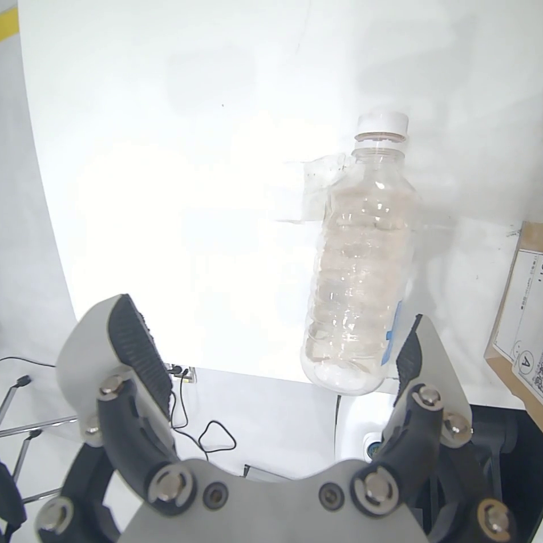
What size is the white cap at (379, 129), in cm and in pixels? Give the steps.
Real span ≈ 2.7 cm
Endpoints: (357, 129), (406, 130)
Span in the image = √((406 − 357)² + (130 − 129)²) = 49 px
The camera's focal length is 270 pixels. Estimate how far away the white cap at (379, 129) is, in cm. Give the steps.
Depth = focal length × real span ÷ span in the image = 270 × 2.7 ÷ 49 = 14.9 cm
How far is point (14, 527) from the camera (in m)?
1.08
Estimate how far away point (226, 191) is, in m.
0.23
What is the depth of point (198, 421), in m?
1.18
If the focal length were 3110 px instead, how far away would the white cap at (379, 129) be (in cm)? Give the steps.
Depth = focal length × real span ÷ span in the image = 3110 × 2.7 ÷ 49 = 171.4 cm
